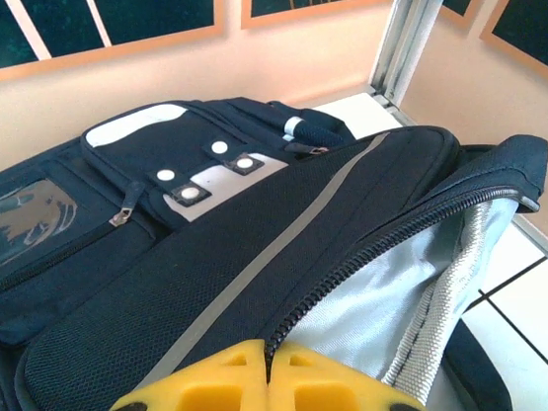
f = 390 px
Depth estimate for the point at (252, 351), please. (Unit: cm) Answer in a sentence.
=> The point at (252, 351) has a depth from the camera of 8.2 centimeters.
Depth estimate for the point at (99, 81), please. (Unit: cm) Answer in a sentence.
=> The point at (99, 81) has a depth from the camera of 37.6 centimeters.
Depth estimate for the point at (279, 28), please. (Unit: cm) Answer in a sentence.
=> The point at (279, 28) has a depth from the camera of 44.7 centimeters.
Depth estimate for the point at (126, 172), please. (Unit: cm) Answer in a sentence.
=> The point at (126, 172) has a depth from the camera of 33.4 centimeters.
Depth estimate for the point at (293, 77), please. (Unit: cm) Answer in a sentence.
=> The point at (293, 77) has a depth from the camera of 50.8 centimeters.
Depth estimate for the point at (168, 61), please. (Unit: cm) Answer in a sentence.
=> The point at (168, 61) has a depth from the camera of 40.2 centimeters.
